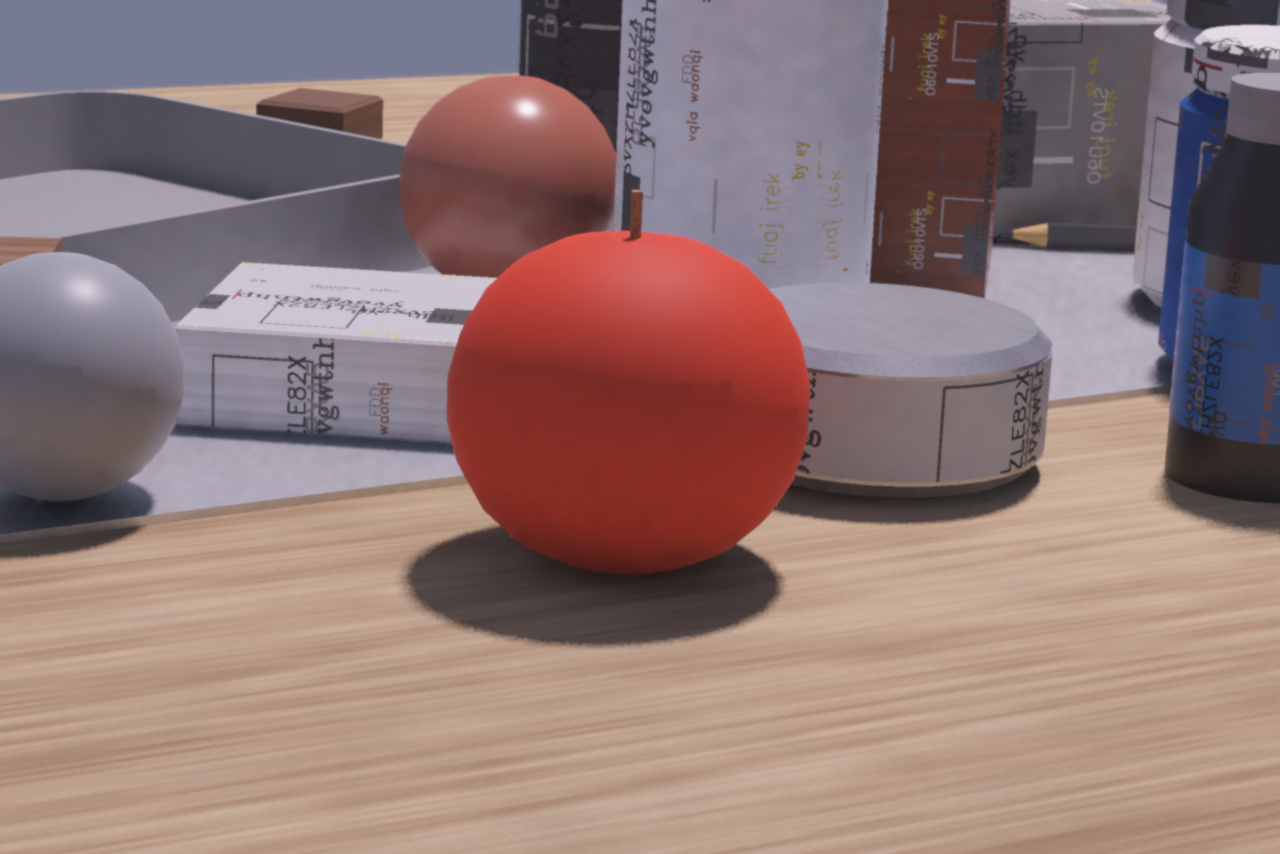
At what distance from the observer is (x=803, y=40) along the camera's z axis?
0.794 meters

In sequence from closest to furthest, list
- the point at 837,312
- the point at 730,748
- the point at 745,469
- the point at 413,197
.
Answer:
the point at 730,748 → the point at 745,469 → the point at 837,312 → the point at 413,197

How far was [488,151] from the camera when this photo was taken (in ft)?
2.795

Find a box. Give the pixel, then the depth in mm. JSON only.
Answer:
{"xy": [325, 352], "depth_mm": 731}

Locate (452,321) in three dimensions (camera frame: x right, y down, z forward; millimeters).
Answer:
(-48, -27, 748)

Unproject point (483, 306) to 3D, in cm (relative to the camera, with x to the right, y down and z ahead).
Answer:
(-3.4, -2.6, 63.5)

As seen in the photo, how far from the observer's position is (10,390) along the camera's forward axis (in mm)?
645

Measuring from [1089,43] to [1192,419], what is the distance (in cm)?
28.9

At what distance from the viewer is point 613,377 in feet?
2.000

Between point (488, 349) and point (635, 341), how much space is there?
0.034 meters

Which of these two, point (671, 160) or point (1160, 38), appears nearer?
point (671, 160)

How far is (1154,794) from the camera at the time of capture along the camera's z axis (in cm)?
54.1

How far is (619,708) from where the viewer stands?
0.571 m

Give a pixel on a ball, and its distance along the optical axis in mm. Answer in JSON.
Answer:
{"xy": [504, 175], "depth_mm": 850}

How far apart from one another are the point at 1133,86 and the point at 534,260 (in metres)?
0.416

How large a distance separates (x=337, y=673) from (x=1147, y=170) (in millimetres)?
410

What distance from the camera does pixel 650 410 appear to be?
610mm

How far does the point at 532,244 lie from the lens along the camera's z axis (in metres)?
0.857

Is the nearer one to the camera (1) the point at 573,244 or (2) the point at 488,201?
(1) the point at 573,244
